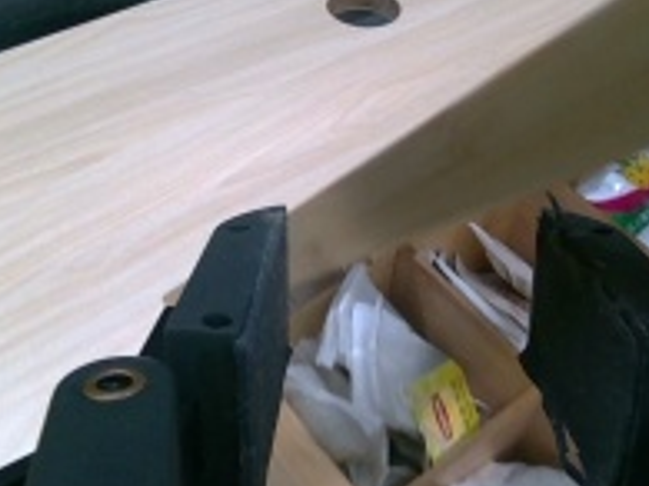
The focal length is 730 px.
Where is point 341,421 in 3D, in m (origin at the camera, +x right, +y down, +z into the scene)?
(0.005, 0.051, 0.207)

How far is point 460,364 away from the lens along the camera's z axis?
0.799 feet

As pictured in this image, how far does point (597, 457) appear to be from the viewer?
79mm

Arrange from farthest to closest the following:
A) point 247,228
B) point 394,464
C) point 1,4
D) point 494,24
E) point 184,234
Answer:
point 1,4, point 494,24, point 184,234, point 394,464, point 247,228

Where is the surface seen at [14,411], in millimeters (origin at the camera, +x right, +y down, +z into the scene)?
(-120, 65, 287)

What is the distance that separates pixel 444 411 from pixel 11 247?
22.0cm

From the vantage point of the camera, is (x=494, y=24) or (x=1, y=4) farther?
(x=1, y=4)

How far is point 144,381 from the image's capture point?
72 mm

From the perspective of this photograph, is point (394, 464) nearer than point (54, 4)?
Yes

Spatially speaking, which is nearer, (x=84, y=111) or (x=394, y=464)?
(x=394, y=464)

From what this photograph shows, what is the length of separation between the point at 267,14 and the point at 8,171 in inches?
7.71

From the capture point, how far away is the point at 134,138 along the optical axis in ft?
1.28

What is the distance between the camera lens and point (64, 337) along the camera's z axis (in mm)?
309

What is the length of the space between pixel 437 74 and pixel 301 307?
249mm

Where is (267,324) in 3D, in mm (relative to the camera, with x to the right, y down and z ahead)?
(-7, 10, 89)

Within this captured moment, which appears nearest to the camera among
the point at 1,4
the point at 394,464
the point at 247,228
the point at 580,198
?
the point at 247,228

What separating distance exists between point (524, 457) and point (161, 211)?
0.688 ft

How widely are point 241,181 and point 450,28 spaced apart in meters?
0.19

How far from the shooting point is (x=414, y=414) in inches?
8.53

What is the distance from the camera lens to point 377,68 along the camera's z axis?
0.44 m

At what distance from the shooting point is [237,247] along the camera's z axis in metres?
0.10

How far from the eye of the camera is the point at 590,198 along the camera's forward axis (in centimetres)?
28.3

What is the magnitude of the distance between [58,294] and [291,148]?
0.14 meters
